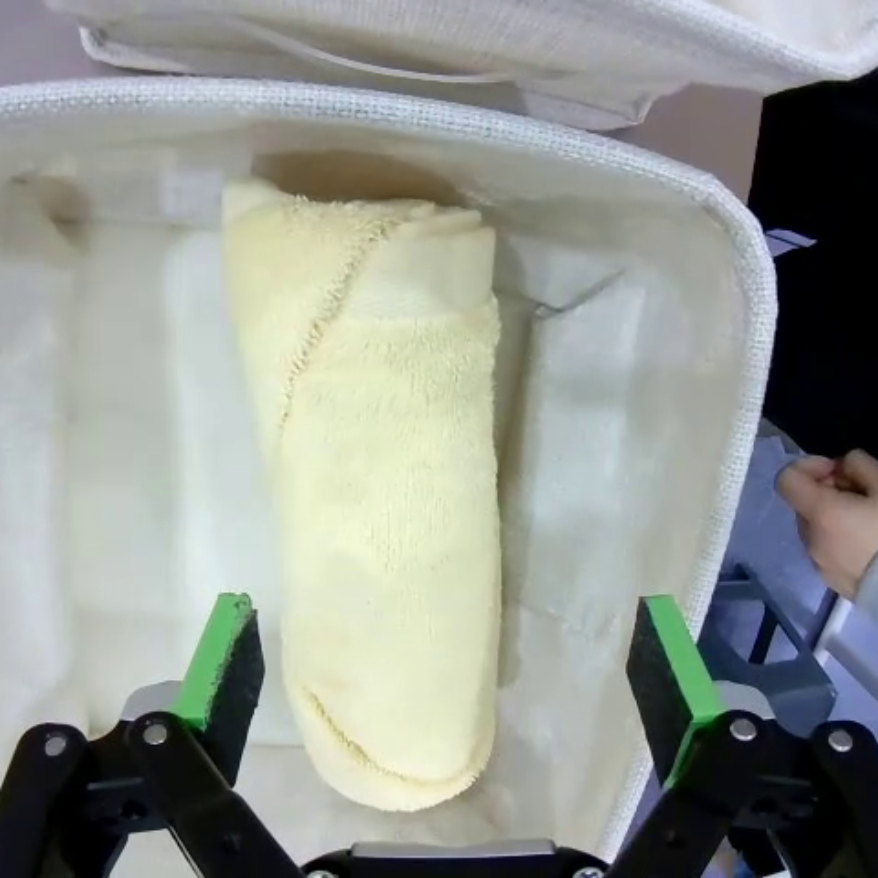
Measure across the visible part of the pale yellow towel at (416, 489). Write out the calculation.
Physical size ≈ 6.7 cm
Endpoints: (275, 498), (496, 484)
Size in the image = √((496 − 275)² + (498 − 484)²) = 221 px
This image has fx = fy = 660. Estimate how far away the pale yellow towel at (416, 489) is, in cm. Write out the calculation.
Depth = focal length × physical size ÷ size in the image = 660 × 6.7 ÷ 221 = 20.0 cm
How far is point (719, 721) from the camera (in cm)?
9.9
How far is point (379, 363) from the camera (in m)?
0.171
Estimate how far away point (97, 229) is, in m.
0.206
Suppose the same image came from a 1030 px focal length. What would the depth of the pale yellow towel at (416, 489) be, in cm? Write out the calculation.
Depth = focal length × physical size ÷ size in the image = 1030 × 6.7 ÷ 221 = 31.2 cm
